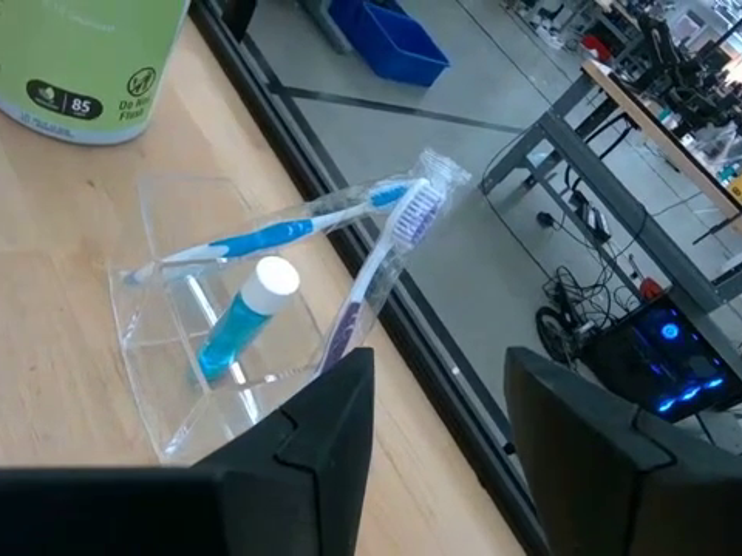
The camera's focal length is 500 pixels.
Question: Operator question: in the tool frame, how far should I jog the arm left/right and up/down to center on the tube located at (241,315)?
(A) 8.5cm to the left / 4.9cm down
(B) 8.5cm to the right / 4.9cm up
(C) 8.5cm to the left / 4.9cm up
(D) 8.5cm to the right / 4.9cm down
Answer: (A)

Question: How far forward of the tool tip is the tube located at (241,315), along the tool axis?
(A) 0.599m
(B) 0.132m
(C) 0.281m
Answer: (B)

